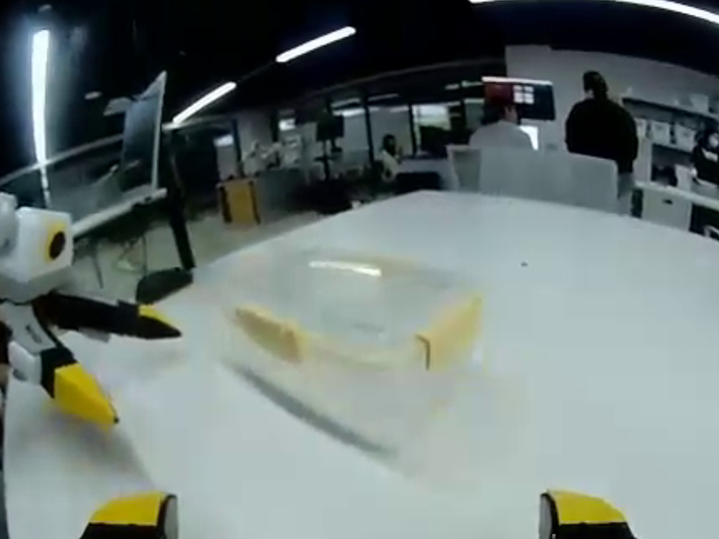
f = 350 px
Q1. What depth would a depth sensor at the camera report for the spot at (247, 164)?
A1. It's roughly 5278mm from the lens.

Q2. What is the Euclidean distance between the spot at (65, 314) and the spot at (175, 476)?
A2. Roughly 184mm in a straight line.

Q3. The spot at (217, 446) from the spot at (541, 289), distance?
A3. Best guess: 362mm.

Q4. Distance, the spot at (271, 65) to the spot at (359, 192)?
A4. 2514mm or so.

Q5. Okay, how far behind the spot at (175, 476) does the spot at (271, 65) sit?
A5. Depth difference is 4586mm.

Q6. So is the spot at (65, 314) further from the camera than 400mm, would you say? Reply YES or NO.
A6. NO.

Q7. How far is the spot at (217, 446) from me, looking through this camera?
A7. Its depth is about 194mm.

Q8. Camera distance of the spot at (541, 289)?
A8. I'd say 370mm.

